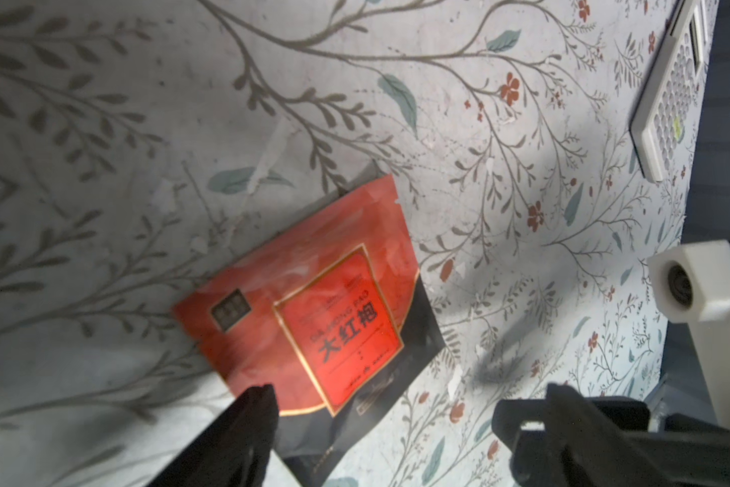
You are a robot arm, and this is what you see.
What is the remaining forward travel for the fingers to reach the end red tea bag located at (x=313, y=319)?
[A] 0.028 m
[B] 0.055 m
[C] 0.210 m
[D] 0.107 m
A

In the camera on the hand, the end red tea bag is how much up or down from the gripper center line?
Up 0.002 m

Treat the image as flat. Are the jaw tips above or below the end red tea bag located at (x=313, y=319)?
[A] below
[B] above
A

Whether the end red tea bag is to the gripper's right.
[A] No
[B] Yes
A

